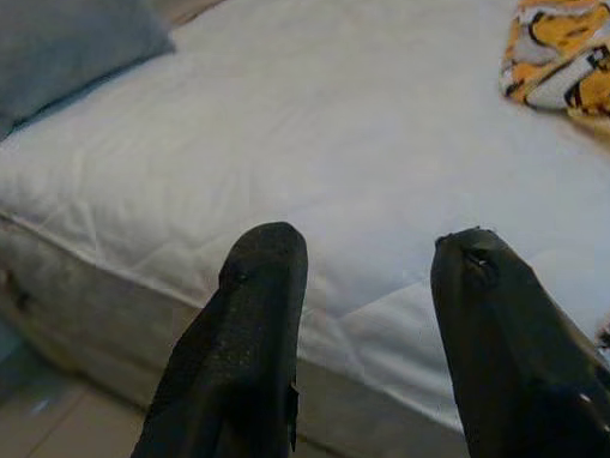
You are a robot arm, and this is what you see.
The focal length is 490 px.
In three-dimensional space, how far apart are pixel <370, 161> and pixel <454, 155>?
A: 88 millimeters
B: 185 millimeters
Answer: A
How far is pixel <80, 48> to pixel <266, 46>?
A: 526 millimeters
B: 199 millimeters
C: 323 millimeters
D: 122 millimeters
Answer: C
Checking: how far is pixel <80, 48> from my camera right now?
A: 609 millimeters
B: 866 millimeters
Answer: B
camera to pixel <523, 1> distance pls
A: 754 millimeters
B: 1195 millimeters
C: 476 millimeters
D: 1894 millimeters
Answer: A
